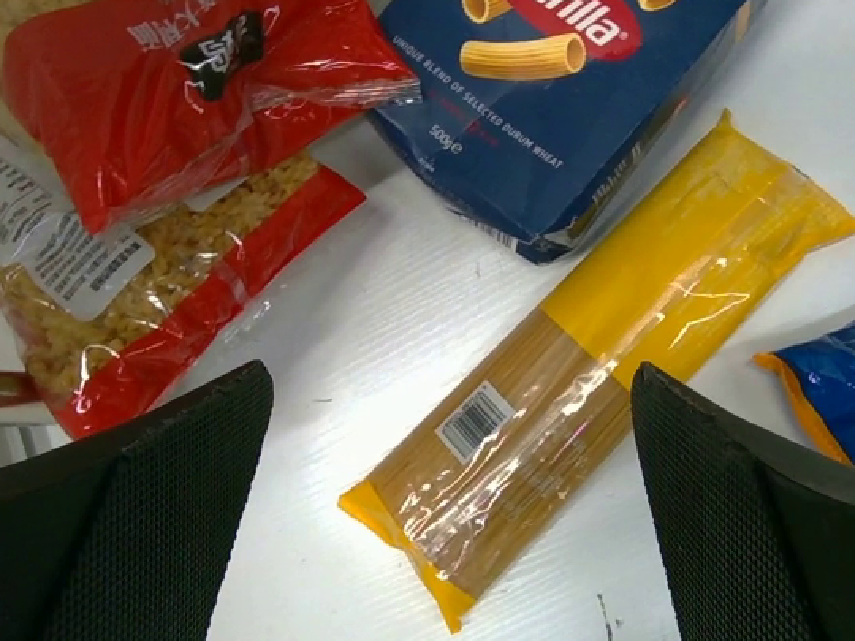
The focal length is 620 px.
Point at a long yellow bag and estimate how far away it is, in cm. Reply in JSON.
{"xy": [488, 469], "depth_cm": 31.1}
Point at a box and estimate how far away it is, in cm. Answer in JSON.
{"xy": [558, 35], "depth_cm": 29.6}
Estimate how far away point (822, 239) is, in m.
0.31
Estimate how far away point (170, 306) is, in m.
0.27
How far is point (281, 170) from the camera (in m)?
0.31
